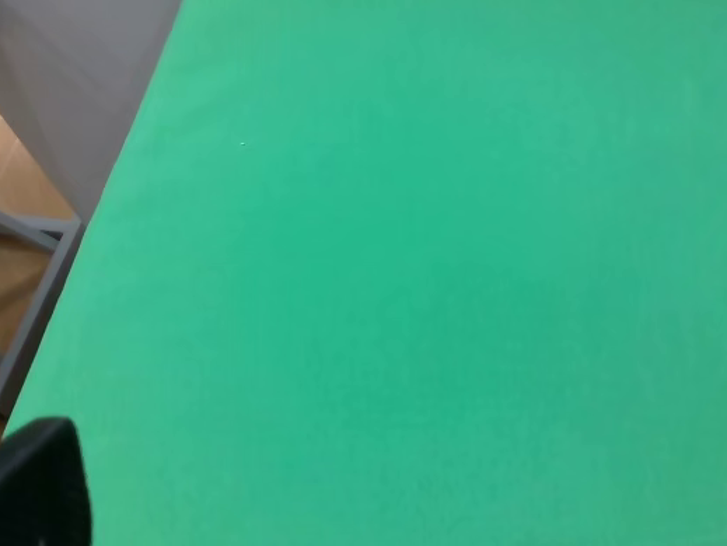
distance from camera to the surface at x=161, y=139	47.4cm
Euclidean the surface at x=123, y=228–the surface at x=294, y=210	8.9cm
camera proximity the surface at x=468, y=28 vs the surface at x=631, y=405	the surface at x=631, y=405
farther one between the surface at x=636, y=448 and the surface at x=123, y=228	the surface at x=123, y=228
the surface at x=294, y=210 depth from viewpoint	43.6cm
